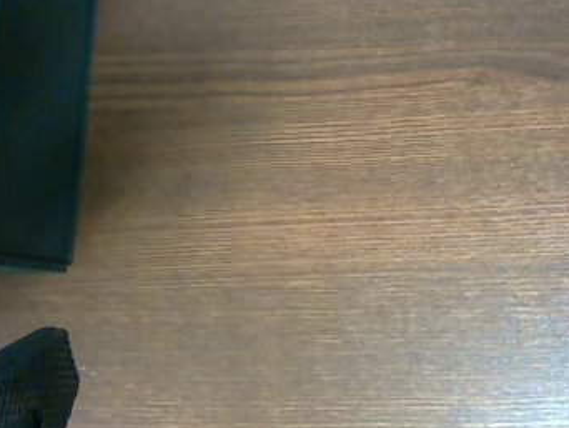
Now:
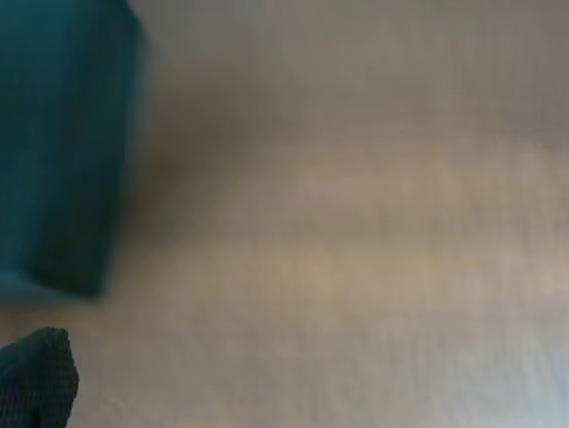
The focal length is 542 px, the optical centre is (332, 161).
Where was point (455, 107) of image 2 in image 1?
[449, 54]
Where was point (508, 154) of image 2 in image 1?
[507, 106]
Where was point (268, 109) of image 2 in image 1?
[244, 57]
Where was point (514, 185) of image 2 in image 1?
[513, 141]
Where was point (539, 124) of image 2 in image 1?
[542, 72]
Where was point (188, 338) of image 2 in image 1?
[164, 309]
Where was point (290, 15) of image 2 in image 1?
out of view
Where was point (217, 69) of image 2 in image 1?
[186, 12]
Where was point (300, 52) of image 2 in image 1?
out of view
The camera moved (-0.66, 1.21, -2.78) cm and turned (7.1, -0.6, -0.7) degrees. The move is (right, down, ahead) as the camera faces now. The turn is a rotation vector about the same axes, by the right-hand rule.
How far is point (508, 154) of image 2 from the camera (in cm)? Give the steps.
In image 1: (507, 106)
Lens distortion: small
Without the rotation = (507, 106) rotated by (-7.1, 0.6, 0.7) degrees = (513, 175)
Shift in y = 175 - 154 = 21 px
Pixels from centre = 175 - 161 = 14 px
Depth = (focal length × move down - pixels from centre × move ahead) / shift = (542 × 1.21 - 14 × (-2.78)) / 21 = (655.82 - (-38.92)) / 21 = 694.74 / 21 = 33.1 cm
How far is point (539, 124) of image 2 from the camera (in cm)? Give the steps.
In image 1: (542, 72)
Lens distortion: small
Without the rotation = (542, 72) rotated by (-7.1, 0.6, 0.7) degrees = (547, 142)
Shift in y = 142 - 124 = 18 px
Pixels from centre = 142 - 161 = -19 px
Depth = (focal length × move down - pixels from centre × move ahead) / shift = (542 × 1.21 - (-19) × (-2.78)) / 18 = (655.82 - 52.82) / 18 = 603 / 18 = 33.5 cm
